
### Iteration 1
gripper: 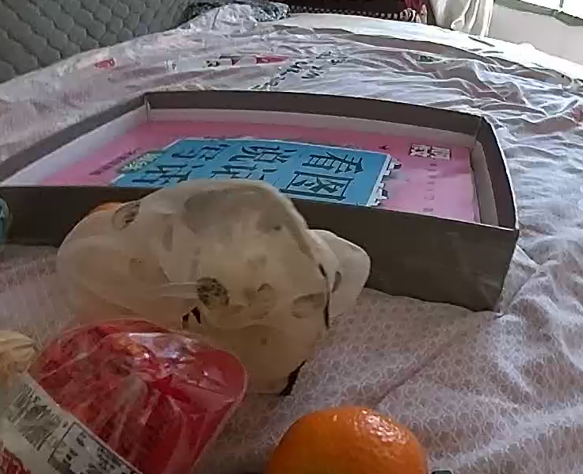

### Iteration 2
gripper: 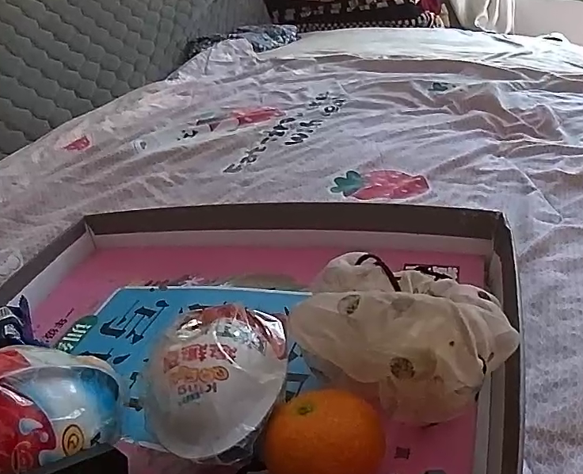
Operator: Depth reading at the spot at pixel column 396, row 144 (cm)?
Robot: 46.3 cm.
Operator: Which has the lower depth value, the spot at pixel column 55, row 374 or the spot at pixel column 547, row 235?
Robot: The spot at pixel column 55, row 374.
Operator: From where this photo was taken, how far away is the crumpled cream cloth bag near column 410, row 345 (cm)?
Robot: 13.9 cm.
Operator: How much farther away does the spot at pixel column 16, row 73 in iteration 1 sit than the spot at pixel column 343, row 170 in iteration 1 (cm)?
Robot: 52.6 cm.
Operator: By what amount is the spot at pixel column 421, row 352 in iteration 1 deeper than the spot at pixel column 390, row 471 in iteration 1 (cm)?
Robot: 7.2 cm.
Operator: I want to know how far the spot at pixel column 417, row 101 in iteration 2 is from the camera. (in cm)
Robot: 58.9 cm.
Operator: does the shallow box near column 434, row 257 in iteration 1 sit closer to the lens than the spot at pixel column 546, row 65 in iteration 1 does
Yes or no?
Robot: Yes.
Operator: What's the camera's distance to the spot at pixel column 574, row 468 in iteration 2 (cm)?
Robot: 14.1 cm.
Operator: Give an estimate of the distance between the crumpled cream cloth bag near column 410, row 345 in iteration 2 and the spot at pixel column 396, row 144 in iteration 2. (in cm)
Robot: 35.3 cm.
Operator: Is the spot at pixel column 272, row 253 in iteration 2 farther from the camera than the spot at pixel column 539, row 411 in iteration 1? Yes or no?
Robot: Yes.
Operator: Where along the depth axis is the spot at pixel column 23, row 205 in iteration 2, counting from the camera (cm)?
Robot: 47.9 cm.
